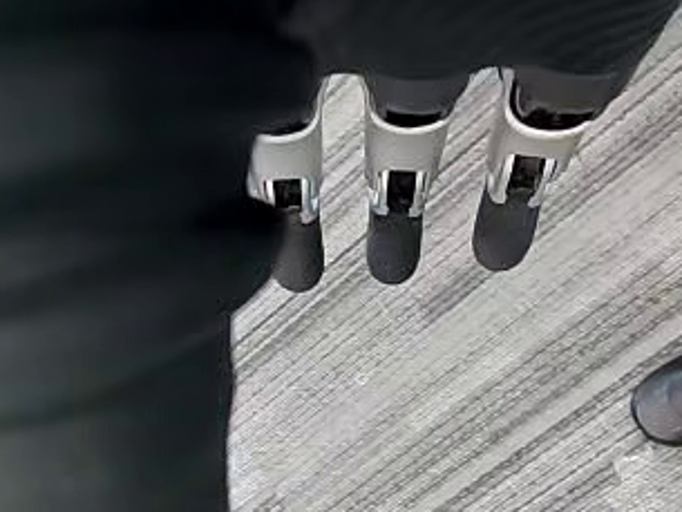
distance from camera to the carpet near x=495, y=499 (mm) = 564
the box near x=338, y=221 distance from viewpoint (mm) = Not found.
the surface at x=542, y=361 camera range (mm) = 570
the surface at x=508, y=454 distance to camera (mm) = 566
